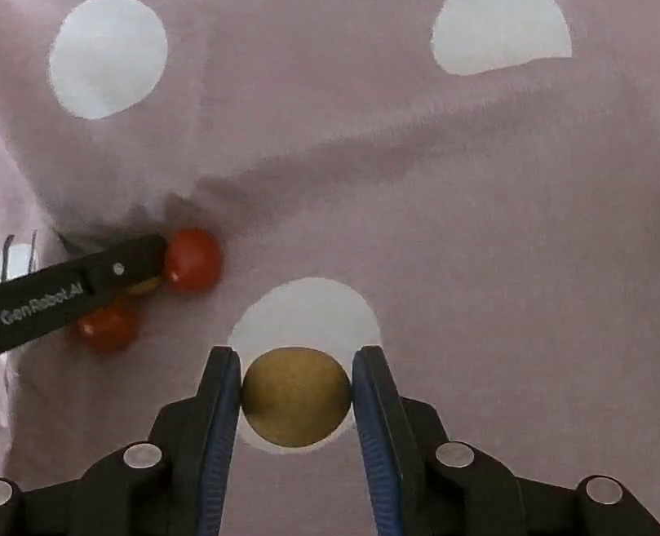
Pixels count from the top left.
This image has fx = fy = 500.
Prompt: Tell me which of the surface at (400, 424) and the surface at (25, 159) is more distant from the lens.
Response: The surface at (25, 159).

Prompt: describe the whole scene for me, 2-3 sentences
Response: The view looks down on a wrinkled mauve-pink fabric with large white polka dots. Black gripper jaws with blue inner pads come in from the bottom, with a round brownish-yellow item between them. On the left, another black gripper finger is next to a couple of shiny red round things that look like small tomatoes.

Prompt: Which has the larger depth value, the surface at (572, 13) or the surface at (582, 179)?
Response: The surface at (572, 13).

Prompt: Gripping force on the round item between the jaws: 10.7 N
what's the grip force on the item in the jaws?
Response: 10.7 N

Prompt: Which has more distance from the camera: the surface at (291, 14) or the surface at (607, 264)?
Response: The surface at (291, 14).

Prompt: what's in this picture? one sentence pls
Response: A two-fingered gripper holds a round yellowish-brown object over a dusty pink cloth with white dots, with red round items and another black gripper finger off to the left.

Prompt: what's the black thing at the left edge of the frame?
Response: It's a black finger-like gripper part with GenRobot.AI printed on it.

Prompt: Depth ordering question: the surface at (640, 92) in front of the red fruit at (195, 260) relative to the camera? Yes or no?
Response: Yes.

